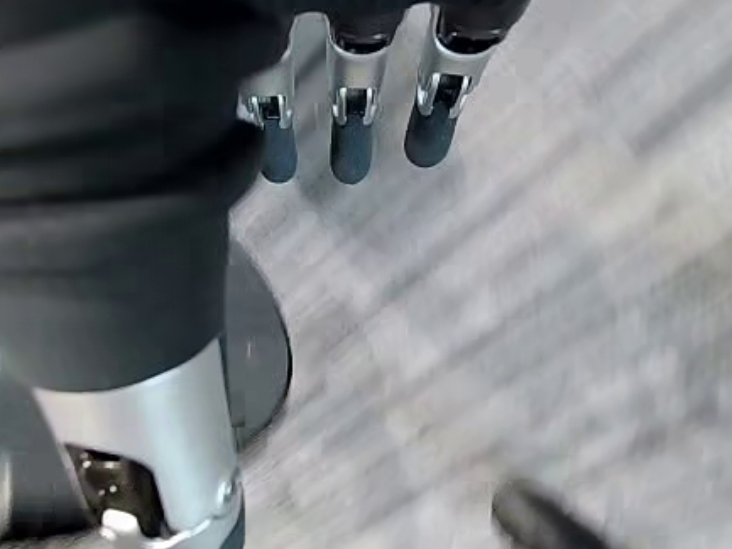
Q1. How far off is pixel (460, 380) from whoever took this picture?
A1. 23.8 inches

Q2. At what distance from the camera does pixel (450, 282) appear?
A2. 24.4 inches

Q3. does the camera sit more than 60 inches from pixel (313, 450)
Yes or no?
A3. no

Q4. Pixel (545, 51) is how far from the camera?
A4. 23.9 inches

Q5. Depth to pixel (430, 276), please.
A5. 24.7 inches

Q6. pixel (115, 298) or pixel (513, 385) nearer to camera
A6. pixel (115, 298)

